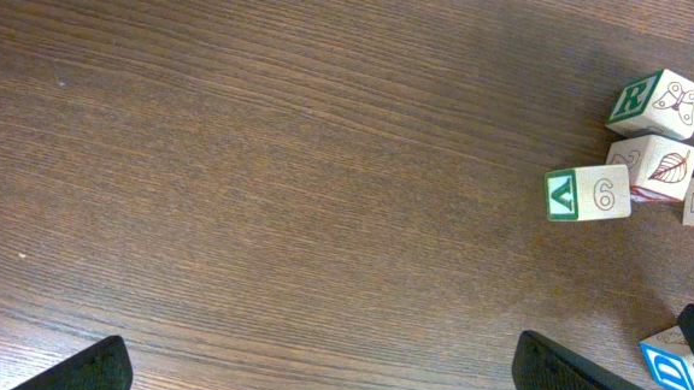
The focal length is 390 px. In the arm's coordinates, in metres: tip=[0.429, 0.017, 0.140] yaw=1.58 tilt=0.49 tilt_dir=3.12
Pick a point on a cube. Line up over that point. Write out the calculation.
Cube: pixel (659, 106)
Where the gripper would land: (319, 280)
Offset right in the image ≈ 0.191 m
Offset up in the image ≈ 0.103 m
Image right, in the arm's axes = (cos(yaw), sin(yaw)) = (cos(1.58), sin(1.58)) = (-0.009, 1.000)
Image up, in the arm's axes = (-sin(yaw), cos(yaw)) = (-1.000, -0.009)
Move = offset right · image right + offset up · image up = 0.191 · (-0.009, 1.000) + 0.103 · (-1.000, -0.009) = (-0.105, 0.190) m
Target = tip + move = (0.429, 0.017) + (-0.105, 0.190) = (0.324, 0.207) m
Distance to move = √((-0.105)² + 0.190²) = 0.217 m
Lined up before moving (within 0.02 m)? 0.217 ≥ 0.02, so no
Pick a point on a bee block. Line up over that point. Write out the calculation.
Bee block: pixel (659, 160)
Where the gripper would land: (319, 280)
Offset right in the image ≈ 0.191 m
Offset up in the image ≈ 0.072 m
Image right, in the arm's axes = (cos(yaw), sin(yaw)) = (cos(1.58), sin(1.58)) = (-0.009, 1.000)
Image up, in the arm's axes = (-sin(yaw), cos(yaw)) = (-1.000, -0.009)
Move = offset right · image right + offset up · image up = 0.191 · (-0.009, 1.000) + 0.072 · (-1.000, -0.009) = (-0.074, 0.190) m
Target = tip + move = (0.429, 0.017) + (-0.074, 0.190) = (0.355, 0.207) m
Distance to move = √((-0.074)² + 0.190²) = 0.204 m
Lined up before moving (within 0.02 m)? 0.204 ≥ 0.02, so no
